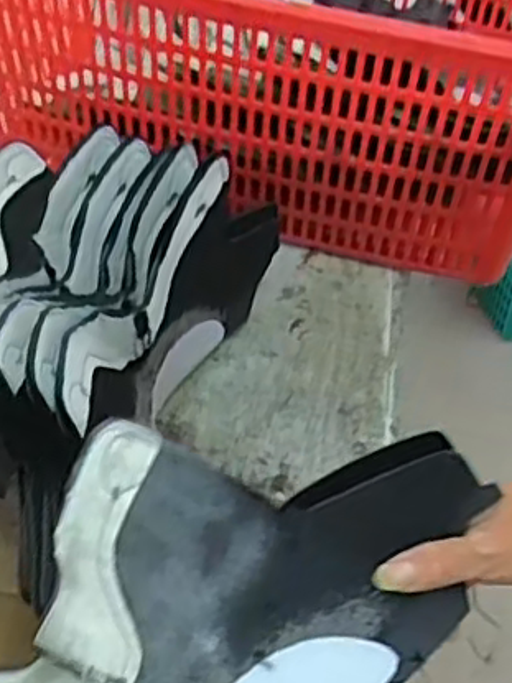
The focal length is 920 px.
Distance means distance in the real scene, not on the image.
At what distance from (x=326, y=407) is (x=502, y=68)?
276 millimetres

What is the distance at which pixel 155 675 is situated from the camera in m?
0.436

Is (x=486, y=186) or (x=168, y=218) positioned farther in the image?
(x=486, y=186)

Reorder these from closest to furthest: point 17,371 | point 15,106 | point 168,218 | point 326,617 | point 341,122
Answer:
point 326,617 → point 17,371 → point 168,218 → point 341,122 → point 15,106

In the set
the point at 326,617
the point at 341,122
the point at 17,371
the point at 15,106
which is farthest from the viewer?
the point at 15,106

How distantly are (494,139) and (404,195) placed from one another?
89mm

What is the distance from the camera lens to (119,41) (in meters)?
0.764

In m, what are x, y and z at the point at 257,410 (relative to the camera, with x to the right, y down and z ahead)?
(0.001, 0.059, 0.761)

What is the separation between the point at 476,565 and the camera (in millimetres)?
421

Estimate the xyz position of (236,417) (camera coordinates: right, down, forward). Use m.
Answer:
(-0.017, 0.064, 0.755)

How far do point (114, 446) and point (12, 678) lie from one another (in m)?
0.142

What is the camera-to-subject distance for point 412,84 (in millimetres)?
719

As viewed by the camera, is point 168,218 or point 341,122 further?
point 341,122

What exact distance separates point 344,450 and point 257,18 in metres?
0.320

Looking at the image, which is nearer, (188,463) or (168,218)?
(188,463)

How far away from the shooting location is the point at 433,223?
81.0 centimetres

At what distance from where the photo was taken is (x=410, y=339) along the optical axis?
1777 mm

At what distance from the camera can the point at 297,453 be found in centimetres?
73.0

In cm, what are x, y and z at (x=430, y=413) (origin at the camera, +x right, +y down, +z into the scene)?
(34.7, 15.0, 184.5)

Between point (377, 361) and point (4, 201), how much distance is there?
0.333 meters

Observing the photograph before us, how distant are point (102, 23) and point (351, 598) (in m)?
0.509

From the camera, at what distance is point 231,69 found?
75.2cm

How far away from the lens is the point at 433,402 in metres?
1.837
